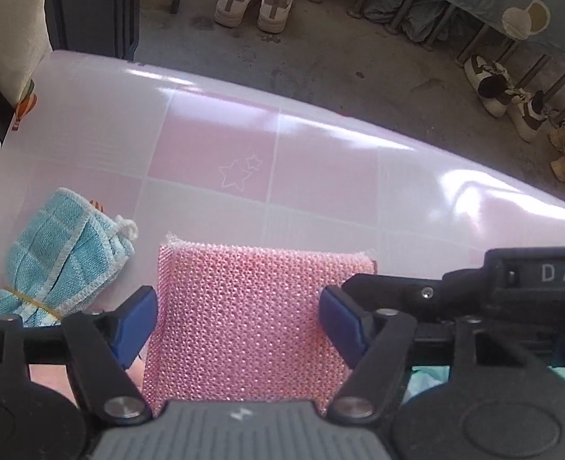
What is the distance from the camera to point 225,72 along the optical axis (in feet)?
2.882

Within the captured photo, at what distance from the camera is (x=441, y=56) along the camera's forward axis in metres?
1.204

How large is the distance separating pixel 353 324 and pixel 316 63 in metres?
1.002

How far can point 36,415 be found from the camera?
5.1 centimetres

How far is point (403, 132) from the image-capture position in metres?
0.979

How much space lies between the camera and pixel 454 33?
114.2cm

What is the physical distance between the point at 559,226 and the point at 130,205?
0.482m

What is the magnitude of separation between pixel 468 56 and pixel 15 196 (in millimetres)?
1415

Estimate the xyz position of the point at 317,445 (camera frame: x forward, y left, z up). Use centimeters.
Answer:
(5.4, -0.6, -3.3)

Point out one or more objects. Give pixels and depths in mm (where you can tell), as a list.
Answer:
- pink mesh sponge (247, 317)
- pink checked table (288, 171): 317 mm
- folded blue cloth (64, 259): 210 mm

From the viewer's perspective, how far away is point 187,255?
0.496 ft

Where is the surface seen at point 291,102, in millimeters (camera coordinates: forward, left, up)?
(349, -10, 118)

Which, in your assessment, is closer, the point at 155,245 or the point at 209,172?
the point at 155,245

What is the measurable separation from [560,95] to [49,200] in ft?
5.549

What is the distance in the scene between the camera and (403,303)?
138mm

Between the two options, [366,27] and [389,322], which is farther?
[366,27]

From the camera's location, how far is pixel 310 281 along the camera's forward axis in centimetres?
15.3

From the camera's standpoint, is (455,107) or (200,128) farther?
(455,107)
